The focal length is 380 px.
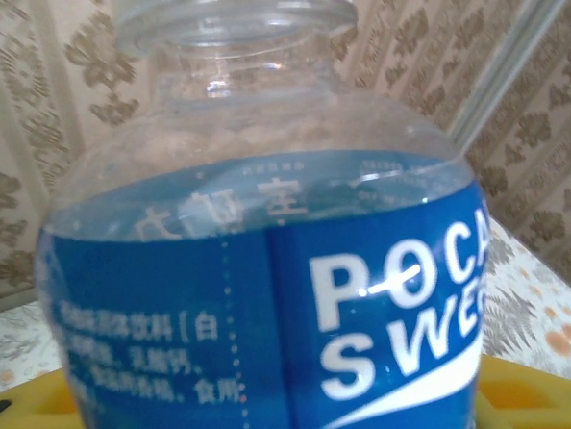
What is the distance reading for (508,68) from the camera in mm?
716

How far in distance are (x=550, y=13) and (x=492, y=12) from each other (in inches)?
4.65

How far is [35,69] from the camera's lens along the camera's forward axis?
33.4 centimetres

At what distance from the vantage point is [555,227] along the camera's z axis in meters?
0.730

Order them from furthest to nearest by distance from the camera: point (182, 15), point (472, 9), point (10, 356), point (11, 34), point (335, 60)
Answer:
point (472, 9), point (335, 60), point (10, 356), point (11, 34), point (182, 15)

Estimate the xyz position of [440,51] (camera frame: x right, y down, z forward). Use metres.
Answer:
(0.257, -0.270, 0.617)

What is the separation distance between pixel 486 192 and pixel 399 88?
1.235 ft

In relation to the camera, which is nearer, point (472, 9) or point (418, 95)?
point (472, 9)

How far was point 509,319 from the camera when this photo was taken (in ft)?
1.951

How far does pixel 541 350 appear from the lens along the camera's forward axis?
565 millimetres

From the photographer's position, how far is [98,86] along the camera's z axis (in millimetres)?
372

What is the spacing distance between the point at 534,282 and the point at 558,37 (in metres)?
0.431

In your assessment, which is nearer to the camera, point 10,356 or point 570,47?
point 10,356

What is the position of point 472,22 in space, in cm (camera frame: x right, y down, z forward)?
(30.6, -31.4, 60.8)

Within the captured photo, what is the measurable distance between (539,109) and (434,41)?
0.280m

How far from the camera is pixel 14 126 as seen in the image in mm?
358

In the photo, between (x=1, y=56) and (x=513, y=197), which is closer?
(x=1, y=56)

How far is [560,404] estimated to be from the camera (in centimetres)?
6.0

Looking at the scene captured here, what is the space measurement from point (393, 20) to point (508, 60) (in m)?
0.337

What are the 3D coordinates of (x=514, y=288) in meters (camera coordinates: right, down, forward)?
(0.400, 0.128, 0.642)

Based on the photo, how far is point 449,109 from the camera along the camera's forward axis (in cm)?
76.8

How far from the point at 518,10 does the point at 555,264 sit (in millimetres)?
490

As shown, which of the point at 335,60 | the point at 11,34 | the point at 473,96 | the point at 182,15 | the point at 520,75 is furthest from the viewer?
the point at 473,96
